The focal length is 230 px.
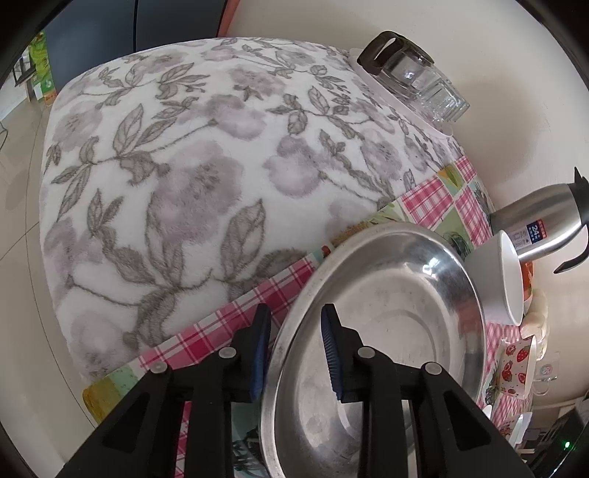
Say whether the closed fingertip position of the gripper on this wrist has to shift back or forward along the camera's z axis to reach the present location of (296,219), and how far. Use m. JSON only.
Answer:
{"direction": "forward", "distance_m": 0.022}

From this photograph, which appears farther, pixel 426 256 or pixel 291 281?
pixel 426 256

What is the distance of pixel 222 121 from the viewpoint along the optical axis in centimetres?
15.6

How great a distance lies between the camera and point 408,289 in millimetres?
164

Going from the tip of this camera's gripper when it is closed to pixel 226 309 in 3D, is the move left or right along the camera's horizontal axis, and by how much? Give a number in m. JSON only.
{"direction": "left", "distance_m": 0.037}

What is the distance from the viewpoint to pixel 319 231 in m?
0.156

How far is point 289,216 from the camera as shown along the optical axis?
0.151m

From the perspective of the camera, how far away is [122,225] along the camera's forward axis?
0.353 feet

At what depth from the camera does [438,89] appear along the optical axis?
24.5 centimetres

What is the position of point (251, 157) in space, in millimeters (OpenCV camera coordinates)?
(-31, -71, 155)

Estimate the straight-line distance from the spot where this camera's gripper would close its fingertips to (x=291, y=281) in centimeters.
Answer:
1.8

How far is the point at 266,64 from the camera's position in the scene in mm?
207

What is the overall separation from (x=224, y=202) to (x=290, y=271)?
0.061 meters

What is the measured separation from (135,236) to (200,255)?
0.142 feet

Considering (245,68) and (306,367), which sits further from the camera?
(245,68)

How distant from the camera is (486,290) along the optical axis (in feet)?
0.558

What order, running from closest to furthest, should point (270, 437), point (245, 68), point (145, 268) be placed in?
point (270, 437), point (145, 268), point (245, 68)

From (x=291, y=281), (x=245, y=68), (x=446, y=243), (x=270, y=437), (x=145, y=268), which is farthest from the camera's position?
(x=245, y=68)

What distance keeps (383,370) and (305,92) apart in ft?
0.875

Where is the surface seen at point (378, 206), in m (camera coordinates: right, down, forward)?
(0.075, -0.041, 0.187)

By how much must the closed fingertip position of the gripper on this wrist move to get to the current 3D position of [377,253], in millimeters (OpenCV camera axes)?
(57, -34, 15)

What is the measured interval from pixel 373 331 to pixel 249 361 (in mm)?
101

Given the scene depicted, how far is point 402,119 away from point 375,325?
316mm

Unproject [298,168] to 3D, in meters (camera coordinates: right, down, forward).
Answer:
(0.004, -0.066, 0.167)

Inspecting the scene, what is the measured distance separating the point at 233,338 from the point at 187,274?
0.163 feet

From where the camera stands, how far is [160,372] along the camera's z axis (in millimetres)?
60

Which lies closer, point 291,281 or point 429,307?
point 291,281
